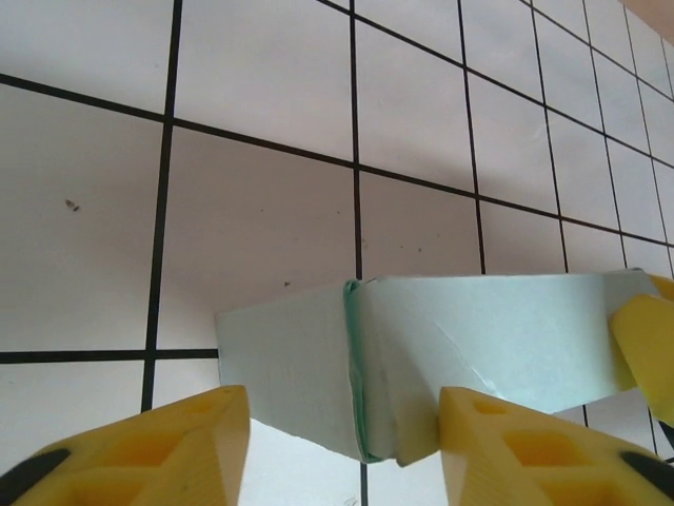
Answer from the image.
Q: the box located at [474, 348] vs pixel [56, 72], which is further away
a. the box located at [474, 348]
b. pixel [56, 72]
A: b
